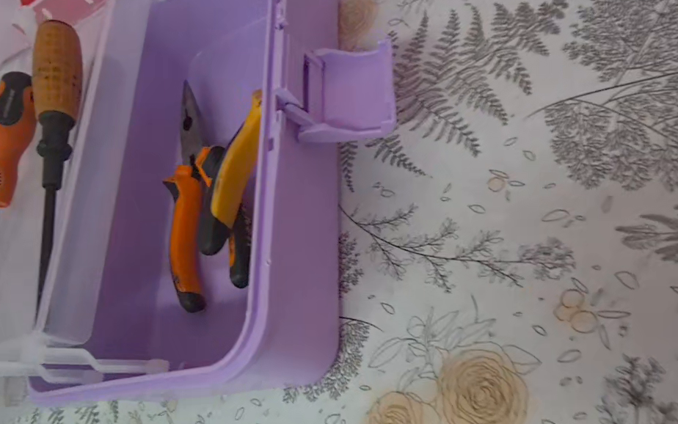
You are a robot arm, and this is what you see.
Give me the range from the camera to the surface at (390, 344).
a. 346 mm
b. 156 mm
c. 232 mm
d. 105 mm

c

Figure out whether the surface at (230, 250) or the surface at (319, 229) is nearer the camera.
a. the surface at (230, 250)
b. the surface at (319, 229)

b

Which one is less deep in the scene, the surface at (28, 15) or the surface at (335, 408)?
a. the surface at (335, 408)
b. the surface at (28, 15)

a

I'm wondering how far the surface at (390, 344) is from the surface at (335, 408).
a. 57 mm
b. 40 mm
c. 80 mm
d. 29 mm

b

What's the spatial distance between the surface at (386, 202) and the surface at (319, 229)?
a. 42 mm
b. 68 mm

a

